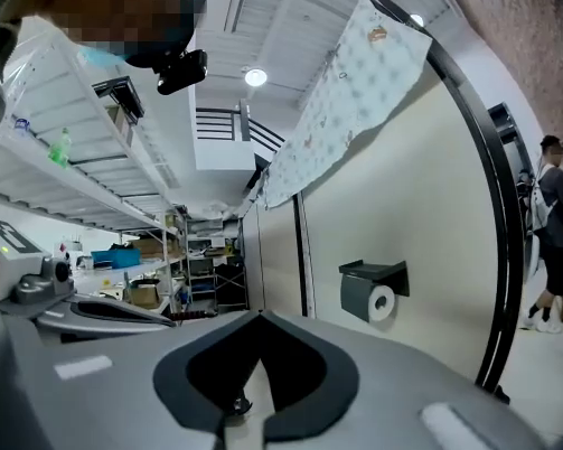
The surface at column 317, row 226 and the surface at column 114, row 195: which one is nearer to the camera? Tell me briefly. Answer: Closer: the surface at column 317, row 226
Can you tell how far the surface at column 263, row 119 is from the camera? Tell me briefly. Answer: It's about 4.36 metres away.
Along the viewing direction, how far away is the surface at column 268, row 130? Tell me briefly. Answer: It's about 3.24 metres away.
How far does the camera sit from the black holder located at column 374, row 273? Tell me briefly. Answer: Roughly 0.37 metres from the viewpoint.
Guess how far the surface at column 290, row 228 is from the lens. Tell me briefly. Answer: Roughly 1.11 metres from the viewpoint.
